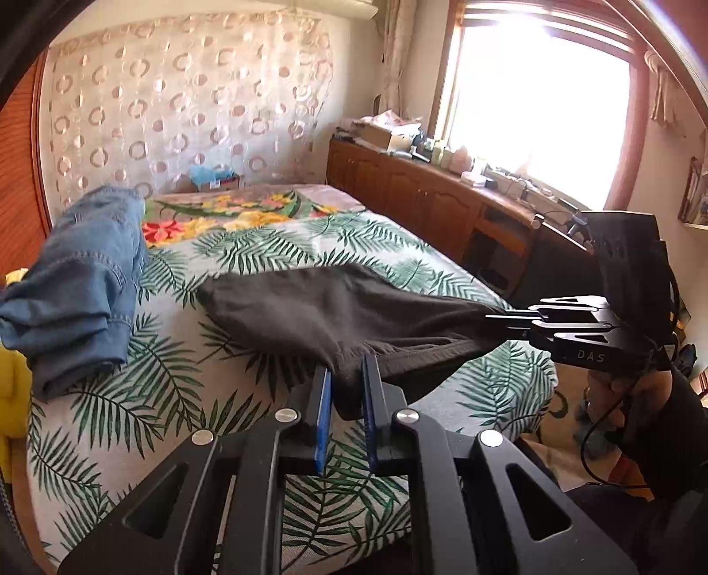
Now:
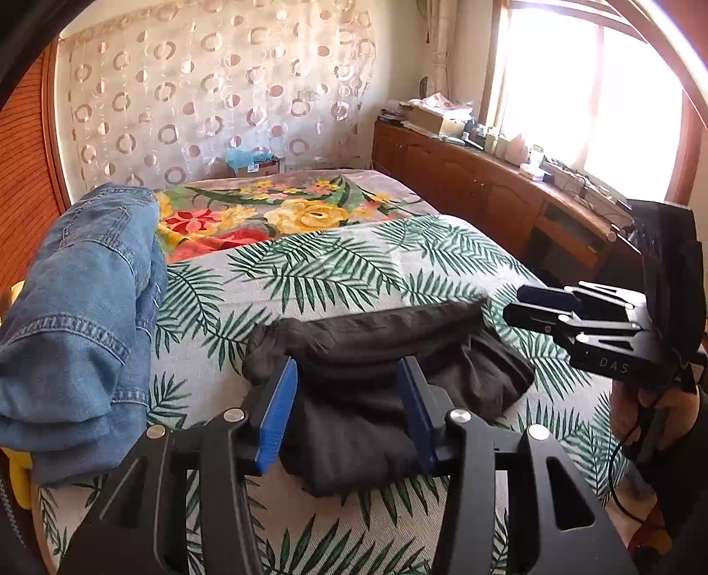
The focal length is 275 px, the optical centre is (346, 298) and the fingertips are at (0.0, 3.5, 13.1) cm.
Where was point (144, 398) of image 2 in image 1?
[130, 322]
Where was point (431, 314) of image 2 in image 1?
[329, 269]
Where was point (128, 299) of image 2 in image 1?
[130, 251]
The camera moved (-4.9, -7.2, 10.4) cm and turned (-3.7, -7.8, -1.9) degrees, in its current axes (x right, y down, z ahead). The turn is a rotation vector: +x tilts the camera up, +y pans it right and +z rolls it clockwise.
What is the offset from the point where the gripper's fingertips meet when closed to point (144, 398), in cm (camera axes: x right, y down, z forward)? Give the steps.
In image 1: (130, 322)
Lens distortion: too large to triangulate
Depth ≈ 15.5 cm
Right of the camera ≈ -15.2 cm
Down from the camera ≈ 7.6 cm
Offset = (right, down, depth) − fingertips = (-15.2, 7.6, 15.5) − (0.0, 3.5, 13.1) = (-15.2, 4.1, 2.4) cm
Between the fingers? no
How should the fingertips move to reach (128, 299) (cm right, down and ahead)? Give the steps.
In image 1: (130, 251)
Lens distortion: too large to triangulate
Depth ≈ 14.3 cm
Right of the camera ≈ -14.8 cm
Down from the camera ≈ 0.1 cm
Offset = (right, down, depth) − fingertips = (-14.8, 0.1, 14.3) − (0.0, 3.5, 13.1) = (-14.8, -3.4, 1.2) cm
Between the fingers? no
